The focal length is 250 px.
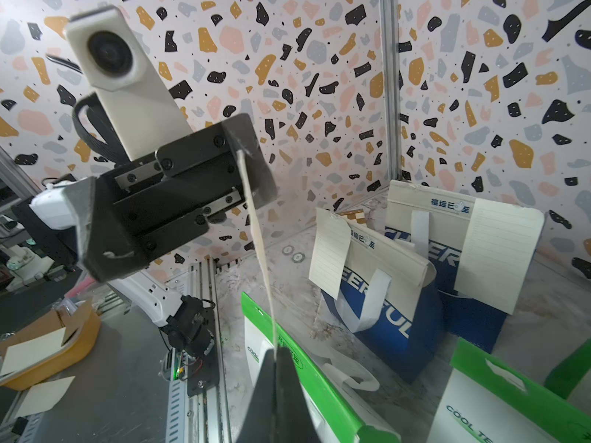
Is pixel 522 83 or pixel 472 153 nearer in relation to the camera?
pixel 522 83

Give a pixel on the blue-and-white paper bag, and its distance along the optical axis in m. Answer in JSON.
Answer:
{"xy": [388, 306], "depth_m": 0.363}

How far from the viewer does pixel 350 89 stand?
2.494ft

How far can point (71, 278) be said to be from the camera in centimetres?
101.0

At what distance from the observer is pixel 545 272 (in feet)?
1.772

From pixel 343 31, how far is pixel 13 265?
1533mm

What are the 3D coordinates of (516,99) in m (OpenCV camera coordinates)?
(0.430, -0.223, 0.516)

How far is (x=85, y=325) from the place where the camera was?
25.80 inches

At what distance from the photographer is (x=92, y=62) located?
0.428 ft

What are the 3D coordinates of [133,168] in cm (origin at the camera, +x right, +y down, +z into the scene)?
(-11.7, -3.6, 17.0)

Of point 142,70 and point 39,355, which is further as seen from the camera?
point 39,355

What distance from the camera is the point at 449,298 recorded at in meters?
0.431

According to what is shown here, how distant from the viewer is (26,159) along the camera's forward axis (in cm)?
55.6

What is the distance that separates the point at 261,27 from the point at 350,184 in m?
0.527

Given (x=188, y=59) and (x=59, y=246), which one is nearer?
(x=59, y=246)

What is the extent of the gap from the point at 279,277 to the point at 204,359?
0.263m

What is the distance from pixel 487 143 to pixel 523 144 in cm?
7.4

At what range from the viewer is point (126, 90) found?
0.146 meters
